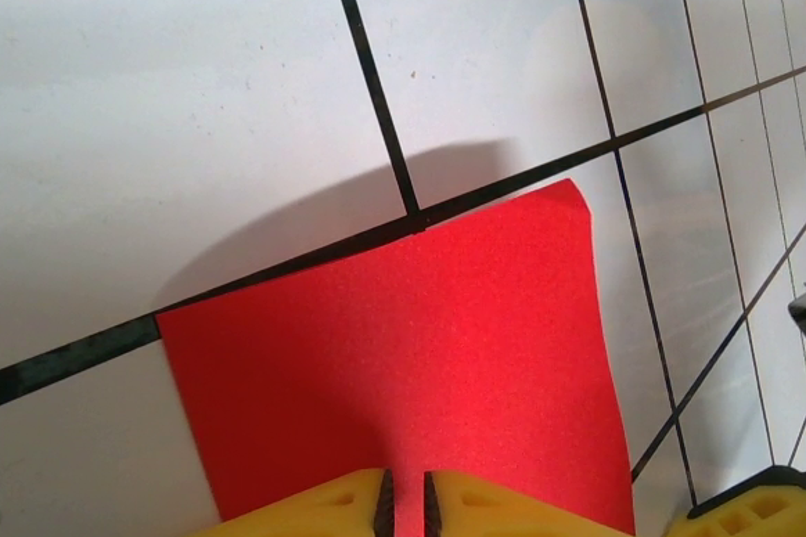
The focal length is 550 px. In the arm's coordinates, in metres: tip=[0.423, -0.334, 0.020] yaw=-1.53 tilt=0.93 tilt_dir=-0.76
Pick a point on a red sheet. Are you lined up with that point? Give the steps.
Red sheet: pixel (441, 348)
Where the gripper would land if lowered vertically: (369, 485)
Offset right in the image ≈ 0.016 m
Offset up in the image ≈ 0.025 m
Image right, in the arm's axes = (cos(yaw), sin(yaw)) = (cos(-1.53), sin(-1.53)) = (0.041, -0.999)
Image up, in the arm's axes = (-sin(yaw), cos(yaw)) = (0.999, 0.041)
Move = offset right × image right + offset up × image up = 0.016 × (0.041, -0.999) + 0.025 × (0.999, 0.041) = (0.026, -0.015) m
Target = tip + move = (0.423, -0.334) + (0.026, -0.015) = (0.449, -0.349) m
Length of the move = √(0.026² + (-0.015)²) = 0.030 m
Lined up (within 0.02 m)? 0.030 ≥ 0.02, so no
